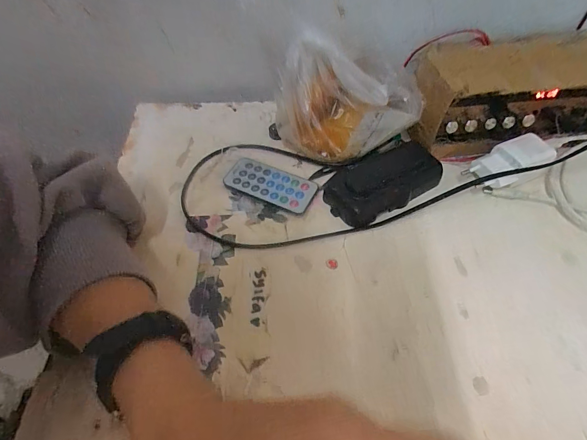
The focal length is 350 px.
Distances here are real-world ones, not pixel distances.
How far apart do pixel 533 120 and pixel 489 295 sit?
17.6 centimetres

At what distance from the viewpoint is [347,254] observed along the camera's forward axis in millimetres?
283

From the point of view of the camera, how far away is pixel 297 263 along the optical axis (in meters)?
0.279

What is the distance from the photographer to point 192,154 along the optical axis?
1.147 ft

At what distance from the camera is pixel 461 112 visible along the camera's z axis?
32.9cm

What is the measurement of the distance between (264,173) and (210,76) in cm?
15.1

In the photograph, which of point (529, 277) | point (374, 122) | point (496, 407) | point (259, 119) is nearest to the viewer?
point (496, 407)

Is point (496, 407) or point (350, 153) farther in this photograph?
point (350, 153)

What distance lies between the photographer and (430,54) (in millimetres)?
307

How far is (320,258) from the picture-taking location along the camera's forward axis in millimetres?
281

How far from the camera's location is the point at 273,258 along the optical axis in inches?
11.12

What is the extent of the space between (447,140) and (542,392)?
0.210m

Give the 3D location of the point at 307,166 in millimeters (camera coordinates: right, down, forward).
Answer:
(13, -52, 339)

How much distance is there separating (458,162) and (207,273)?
25.0 cm

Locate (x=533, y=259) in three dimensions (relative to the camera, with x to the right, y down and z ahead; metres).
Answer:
(0.184, 0.030, 0.278)

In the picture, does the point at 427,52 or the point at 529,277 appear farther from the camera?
the point at 427,52

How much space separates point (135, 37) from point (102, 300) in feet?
0.914

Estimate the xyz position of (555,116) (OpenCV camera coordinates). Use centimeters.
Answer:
(24.0, -9.5, 33.1)

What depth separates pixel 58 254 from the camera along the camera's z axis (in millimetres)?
215

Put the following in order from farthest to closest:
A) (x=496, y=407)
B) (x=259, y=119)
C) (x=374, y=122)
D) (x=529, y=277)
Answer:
1. (x=259, y=119)
2. (x=374, y=122)
3. (x=529, y=277)
4. (x=496, y=407)

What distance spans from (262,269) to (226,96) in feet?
0.788

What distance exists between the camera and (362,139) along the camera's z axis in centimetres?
31.3
